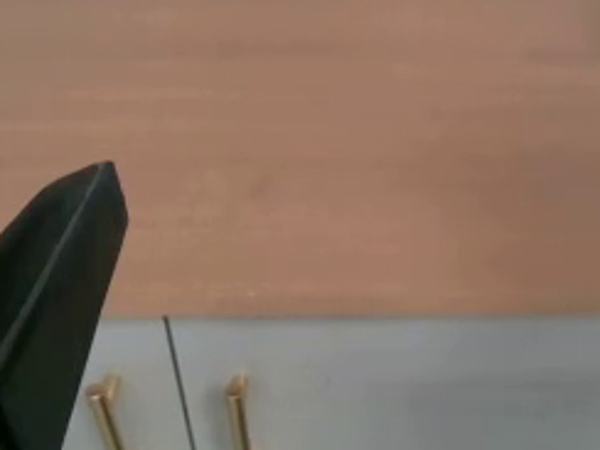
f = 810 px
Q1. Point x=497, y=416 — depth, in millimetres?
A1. 520 millimetres.

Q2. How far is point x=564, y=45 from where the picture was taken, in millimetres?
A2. 614 millimetres.

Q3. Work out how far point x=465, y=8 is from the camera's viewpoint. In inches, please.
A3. 26.0 inches.

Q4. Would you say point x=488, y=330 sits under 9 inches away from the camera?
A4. Nope.

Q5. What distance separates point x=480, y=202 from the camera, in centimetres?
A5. 46.8 centimetres.

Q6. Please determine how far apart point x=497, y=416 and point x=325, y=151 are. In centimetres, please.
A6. 20.9 centimetres.

